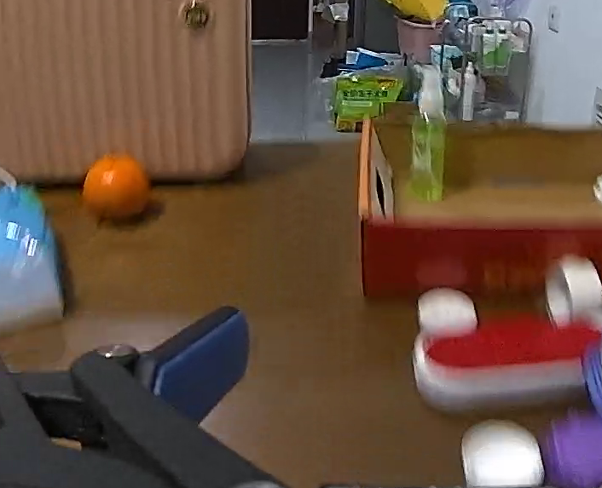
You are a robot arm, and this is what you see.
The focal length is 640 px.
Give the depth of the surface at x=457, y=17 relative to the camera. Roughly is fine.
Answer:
It's 91 inches away.
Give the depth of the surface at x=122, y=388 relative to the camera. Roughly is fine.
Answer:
It's 3 inches away.
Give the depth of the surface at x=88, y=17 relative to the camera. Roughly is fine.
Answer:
It's 22 inches away.
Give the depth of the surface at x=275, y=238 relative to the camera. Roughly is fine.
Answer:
It's 22 inches away.
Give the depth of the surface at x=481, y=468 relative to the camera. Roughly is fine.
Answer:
It's 12 inches away.
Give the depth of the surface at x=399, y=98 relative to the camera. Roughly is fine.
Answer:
It's 113 inches away.
